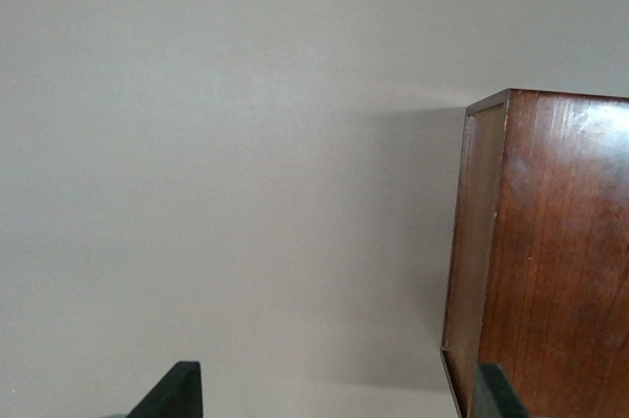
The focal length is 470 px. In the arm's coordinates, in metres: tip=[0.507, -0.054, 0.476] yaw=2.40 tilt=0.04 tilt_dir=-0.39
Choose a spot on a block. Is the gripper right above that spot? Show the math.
Block: pixel (599, 272)
Where the gripper would land: (372, 221)
Offset right in the image ≈ 0.215 m
Offset up in the image ≈ -0.024 m
Image right, in the arm's axes = (cos(yaw), sin(yaw)) = (cos(2.40), sin(2.40)) = (-0.737, 0.675)
Image up, in the arm's axes = (-sin(yaw), cos(yaw)) = (-0.675, -0.737)
Move = offset right × image right + offset up × image up = 0.215 × (-0.737, 0.675) + (-0.024) × (-0.675, -0.737) = (-0.142, 0.163) m
New position = tip + move = (0.507, -0.054) + (-0.142, 0.163) = (0.365, 0.109) m
Distance to move = √((-0.142)² + 0.163²) = 0.216 m
Lined up (within 0.02 m)? 0.216 ≥ 0.02, so no
